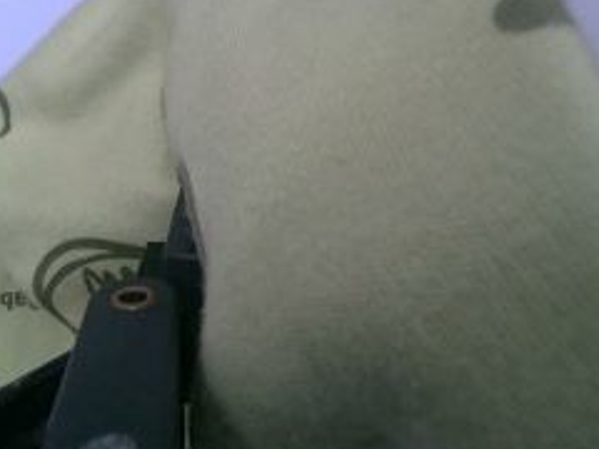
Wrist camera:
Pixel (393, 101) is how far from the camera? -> Looking through the camera, pixel (393, 101) is about 6.3 centimetres away.
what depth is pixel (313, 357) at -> The distance from the camera to pixel (313, 357) is 6.4 centimetres.
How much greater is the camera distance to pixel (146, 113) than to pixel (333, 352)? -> Compared with pixel (333, 352), pixel (146, 113) is farther from the lens by 4.9 centimetres.
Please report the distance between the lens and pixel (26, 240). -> Pixel (26, 240) lies at roughly 12.1 centimetres from the camera.
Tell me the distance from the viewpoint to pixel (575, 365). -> The distance between the lens and pixel (575, 365) is 5.4 centimetres.
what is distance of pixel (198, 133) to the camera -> The distance between the camera and pixel (198, 133) comes out to 8.0 centimetres.
